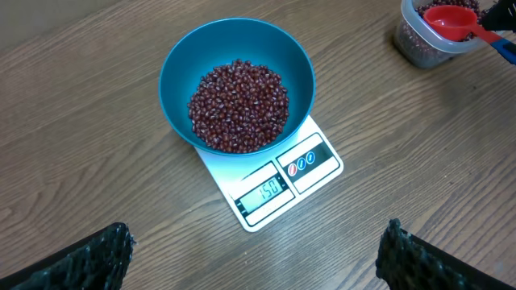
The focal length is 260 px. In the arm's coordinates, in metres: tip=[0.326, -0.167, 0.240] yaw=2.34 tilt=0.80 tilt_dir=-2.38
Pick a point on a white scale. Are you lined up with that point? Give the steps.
White scale: pixel (310, 161)
Going straight down, the gripper lands at: (255, 239)
Gap right in the image ≈ 0.071 m
Gap up in the image ≈ 0.097 m
Image right, in the arm's axes = (cos(yaw), sin(yaw)) = (cos(2.34), sin(2.34)) = (-0.696, 0.718)
Image up, in the arm's axes = (-sin(yaw), cos(yaw)) = (-0.718, -0.696)
Move = gap right × image right + gap up × image up = 0.071 × (-0.696, 0.718) + 0.097 × (-0.718, -0.696) = (-0.119, -0.017) m
Target = tip + move = (0.326, -0.167) + (-0.119, -0.017) = (0.207, -0.184) m
Distance to move = √((-0.119)² + (-0.017)²) = 0.120 m
Lined up (within 0.02 m)? 0.120 ≥ 0.02, so no
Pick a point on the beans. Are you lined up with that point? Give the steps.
Beans: pixel (239, 105)
Going straight down, the gripper lands at: (255, 239)
Gap right in the image ≈ -0.022 m
Gap up in the image ≈ 0.155 m
Image right, in the arm's axes = (cos(yaw), sin(yaw)) = (cos(2.34), sin(2.34)) = (-0.696, 0.718)
Image up, in the arm's axes = (-sin(yaw), cos(yaw)) = (-0.718, -0.696)
Move = gap right × image right + gap up × image up = -0.022 × (-0.696, 0.718) + 0.155 × (-0.718, -0.696) = (-0.096, -0.124) m
Target = tip + move = (0.326, -0.167) + (-0.096, -0.124) = (0.230, -0.291) m
Distance to move = √((-0.096)² + (-0.124)²) = 0.157 m
Lined up (within 0.02 m)? 0.157 ≥ 0.02, so no
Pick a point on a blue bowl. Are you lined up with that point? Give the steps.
Blue bowl: pixel (181, 72)
Going straight down, the gripper lands at: (255, 239)
Gap right in the image ≈ -0.091 m
Gap up in the image ≈ 0.187 m
Image right, in the arm's axes = (cos(yaw), sin(yaw)) = (cos(2.34), sin(2.34)) = (-0.696, 0.718)
Image up, in the arm's axes = (-sin(yaw), cos(yaw)) = (-0.718, -0.696)
Move = gap right × image right + gap up × image up = -0.091 × (-0.696, 0.718) + 0.187 × (-0.718, -0.696) = (-0.071, -0.195) m
Target = tip + move = (0.326, -0.167) + (-0.071, -0.195) = (0.255, -0.362) m
Distance to move = √((-0.071)² + (-0.195)²) = 0.208 m
Lined up (within 0.02 m)? 0.208 ≥ 0.02, so no
